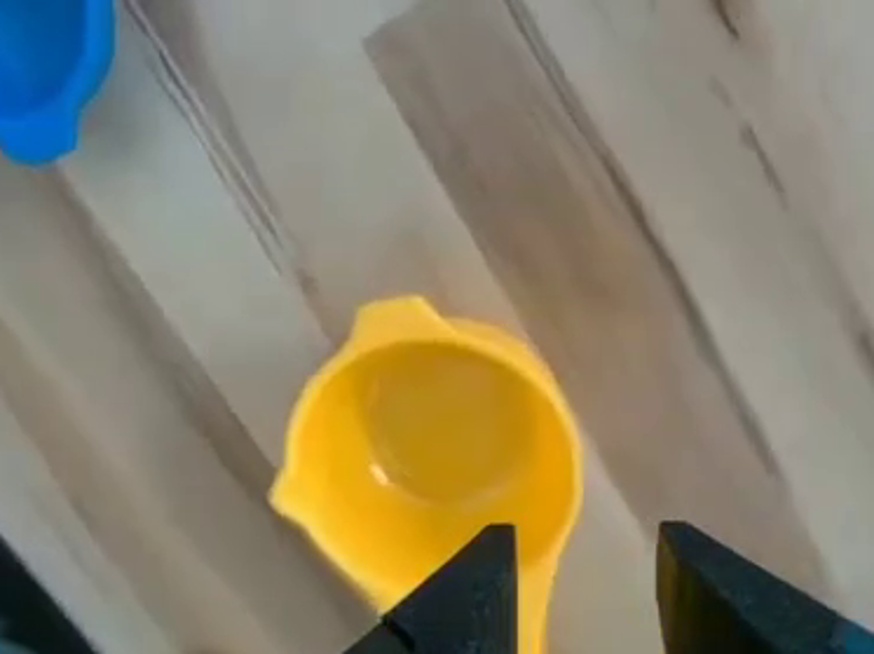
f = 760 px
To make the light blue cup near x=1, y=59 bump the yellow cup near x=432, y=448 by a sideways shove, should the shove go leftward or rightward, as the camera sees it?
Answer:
Rightward
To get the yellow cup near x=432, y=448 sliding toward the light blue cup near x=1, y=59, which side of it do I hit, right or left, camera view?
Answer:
Right
